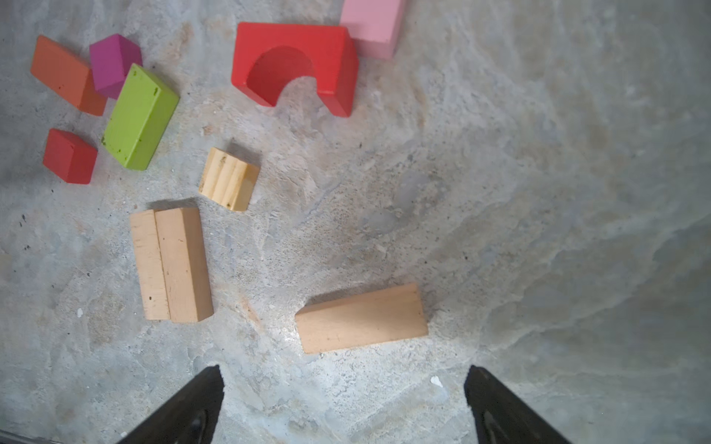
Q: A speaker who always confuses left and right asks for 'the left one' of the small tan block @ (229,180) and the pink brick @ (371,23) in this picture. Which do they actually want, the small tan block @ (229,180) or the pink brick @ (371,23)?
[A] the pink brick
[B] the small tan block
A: [A]
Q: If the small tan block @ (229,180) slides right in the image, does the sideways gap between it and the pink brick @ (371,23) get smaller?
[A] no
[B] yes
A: [B]
